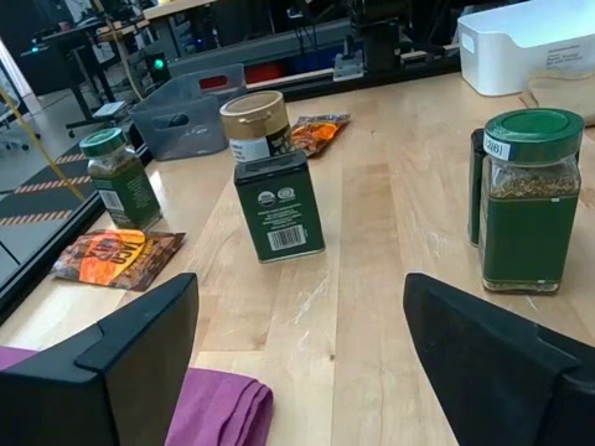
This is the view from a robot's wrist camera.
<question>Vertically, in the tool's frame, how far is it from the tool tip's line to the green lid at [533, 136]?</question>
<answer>Up by 2.9 cm</answer>
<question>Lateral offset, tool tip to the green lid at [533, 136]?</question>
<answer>Right by 12.7 cm</answer>
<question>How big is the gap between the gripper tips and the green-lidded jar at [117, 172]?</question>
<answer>Roughly 34.3 cm</answer>
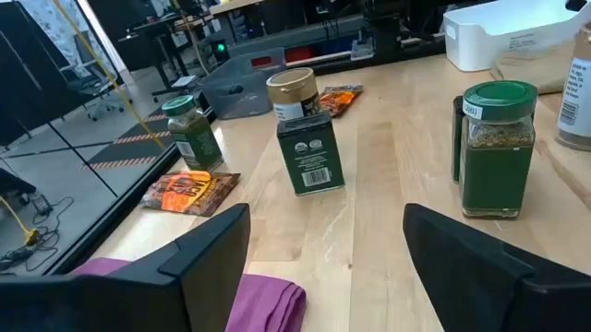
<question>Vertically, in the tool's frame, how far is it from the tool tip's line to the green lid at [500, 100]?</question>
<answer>Up by 3.0 cm</answer>
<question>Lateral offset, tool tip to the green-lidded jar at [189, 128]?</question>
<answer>Left by 15.8 cm</answer>
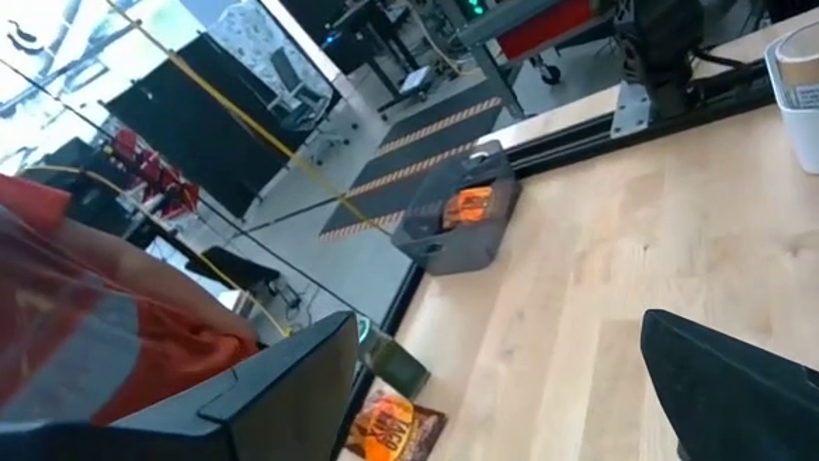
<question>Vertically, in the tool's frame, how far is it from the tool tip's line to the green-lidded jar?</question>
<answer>Down by 22.0 cm</answer>
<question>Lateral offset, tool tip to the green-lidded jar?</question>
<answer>Left by 8.6 cm</answer>
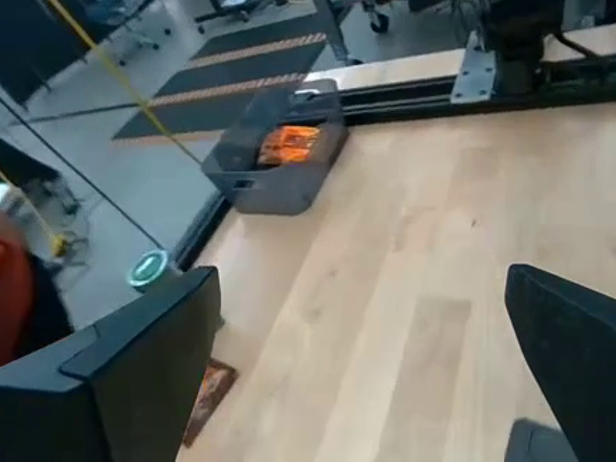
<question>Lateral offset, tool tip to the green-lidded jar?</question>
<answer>Left by 16.5 cm</answer>
